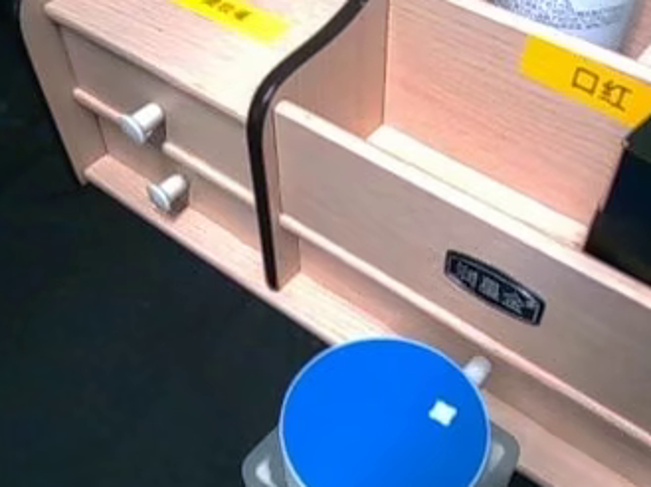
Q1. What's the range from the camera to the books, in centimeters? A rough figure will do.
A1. can't see any books

Q2. Which sits further from the lens, the spot at column 598, row 398 or the spot at column 18, row 379?
A2. spot at column 18, row 379

